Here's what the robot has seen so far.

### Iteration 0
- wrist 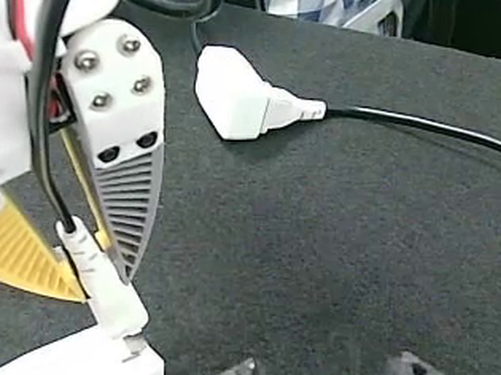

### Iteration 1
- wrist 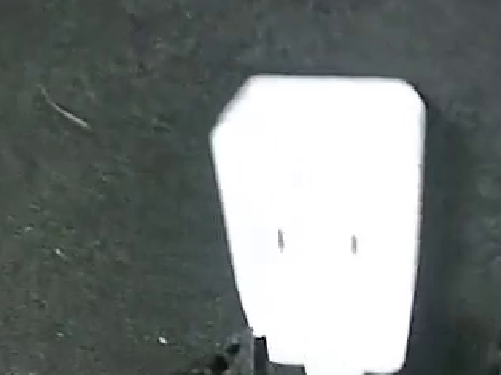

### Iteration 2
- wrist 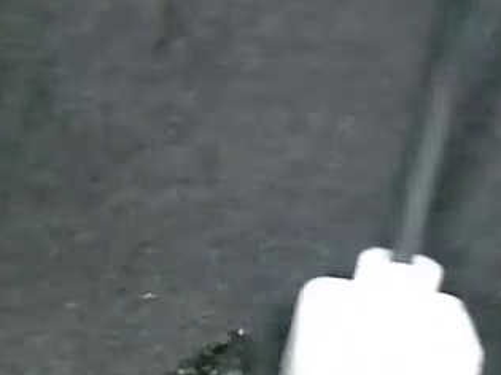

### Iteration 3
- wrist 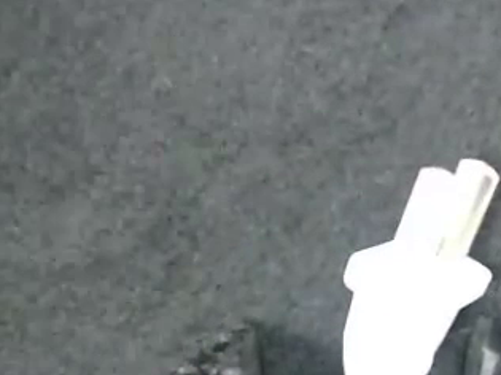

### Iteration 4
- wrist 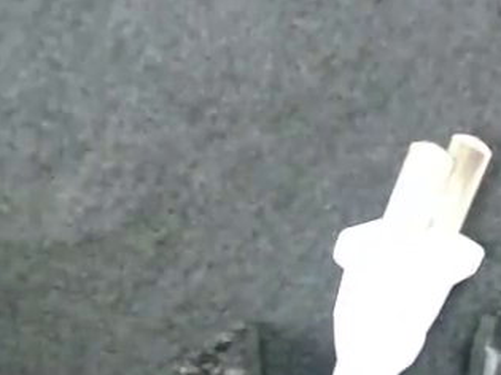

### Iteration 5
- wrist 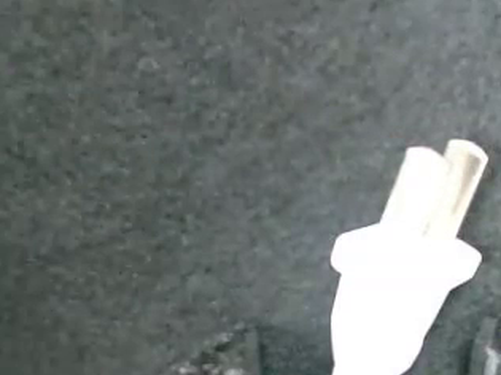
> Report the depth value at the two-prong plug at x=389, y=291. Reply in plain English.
10.2 cm.
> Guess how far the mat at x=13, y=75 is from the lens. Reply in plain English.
Around 11.4 cm.
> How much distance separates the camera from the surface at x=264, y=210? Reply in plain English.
That's 11.5 cm.
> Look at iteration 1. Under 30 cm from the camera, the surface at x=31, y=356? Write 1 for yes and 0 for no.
1
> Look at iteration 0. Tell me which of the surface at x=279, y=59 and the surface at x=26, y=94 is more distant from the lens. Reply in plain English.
The surface at x=279, y=59 sits farther back.
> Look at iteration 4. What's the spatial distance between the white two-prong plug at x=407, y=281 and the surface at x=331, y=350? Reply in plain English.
That's roughly 2.3 cm.
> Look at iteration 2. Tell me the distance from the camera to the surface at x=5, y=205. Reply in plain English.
Roughly 11.9 cm.
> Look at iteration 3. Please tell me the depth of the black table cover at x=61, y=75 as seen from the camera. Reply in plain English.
That's 11.4 cm.
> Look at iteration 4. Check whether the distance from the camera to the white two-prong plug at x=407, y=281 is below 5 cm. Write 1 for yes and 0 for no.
0
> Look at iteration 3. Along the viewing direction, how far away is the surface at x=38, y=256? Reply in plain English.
Estimated at 12.0 cm.
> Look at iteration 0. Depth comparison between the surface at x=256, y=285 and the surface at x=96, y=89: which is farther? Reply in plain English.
Farther: the surface at x=256, y=285
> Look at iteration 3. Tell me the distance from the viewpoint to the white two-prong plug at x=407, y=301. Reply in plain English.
I'd say 10.3 cm.
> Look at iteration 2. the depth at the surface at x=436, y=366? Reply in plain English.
Its depth is about 11.2 cm.
